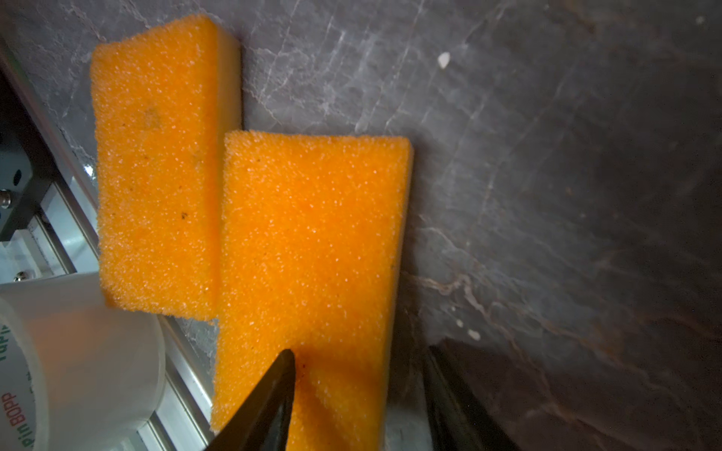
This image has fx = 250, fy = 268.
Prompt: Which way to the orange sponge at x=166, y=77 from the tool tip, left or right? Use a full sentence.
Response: In the photo, the orange sponge at x=166, y=77 is found to the left of the gripper.

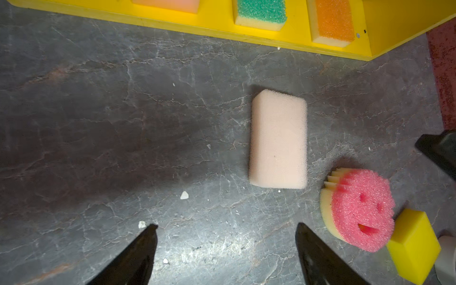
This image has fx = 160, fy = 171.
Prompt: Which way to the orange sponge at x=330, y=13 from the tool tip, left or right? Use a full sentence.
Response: In the photo, the orange sponge at x=330, y=13 is found to the right of the gripper.

